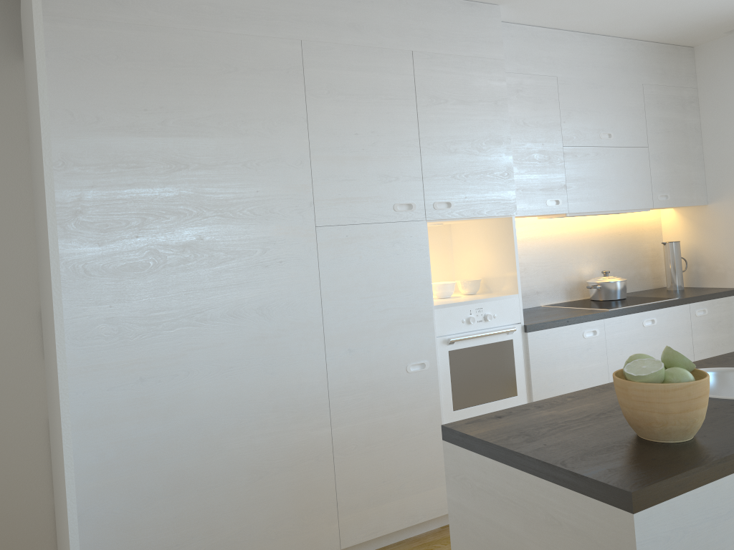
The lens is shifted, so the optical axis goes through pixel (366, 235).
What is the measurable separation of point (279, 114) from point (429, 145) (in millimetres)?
801

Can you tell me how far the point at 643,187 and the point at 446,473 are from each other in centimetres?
320

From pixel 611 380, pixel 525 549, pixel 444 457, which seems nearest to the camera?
pixel 525 549

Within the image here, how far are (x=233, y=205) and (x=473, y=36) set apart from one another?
63.4 inches

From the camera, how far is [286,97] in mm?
2828

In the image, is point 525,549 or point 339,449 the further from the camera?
point 339,449

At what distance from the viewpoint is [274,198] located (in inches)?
109

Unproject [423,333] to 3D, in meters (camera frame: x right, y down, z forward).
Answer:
(0.28, 0.48, 3.11)

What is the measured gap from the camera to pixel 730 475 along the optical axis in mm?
1312

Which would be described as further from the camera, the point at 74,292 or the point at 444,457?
the point at 74,292

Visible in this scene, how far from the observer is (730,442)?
139 centimetres

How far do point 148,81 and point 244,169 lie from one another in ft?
1.69

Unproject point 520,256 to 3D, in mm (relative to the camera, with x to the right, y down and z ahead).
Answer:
(1022, 140, 4216)

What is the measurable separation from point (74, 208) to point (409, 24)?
5.91 ft

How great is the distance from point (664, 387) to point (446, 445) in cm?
57

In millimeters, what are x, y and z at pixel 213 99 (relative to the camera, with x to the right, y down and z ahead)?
(-646, -571, 2667)

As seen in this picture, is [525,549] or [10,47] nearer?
[525,549]

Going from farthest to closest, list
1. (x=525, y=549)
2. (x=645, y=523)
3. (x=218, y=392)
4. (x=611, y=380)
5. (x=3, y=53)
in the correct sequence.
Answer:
(x=611, y=380) > (x=3, y=53) > (x=218, y=392) > (x=525, y=549) > (x=645, y=523)

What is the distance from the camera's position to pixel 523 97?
149 inches

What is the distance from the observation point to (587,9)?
365cm

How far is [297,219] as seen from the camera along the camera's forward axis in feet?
9.26

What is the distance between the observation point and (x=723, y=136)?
446cm

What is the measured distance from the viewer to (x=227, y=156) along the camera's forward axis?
8.81 feet
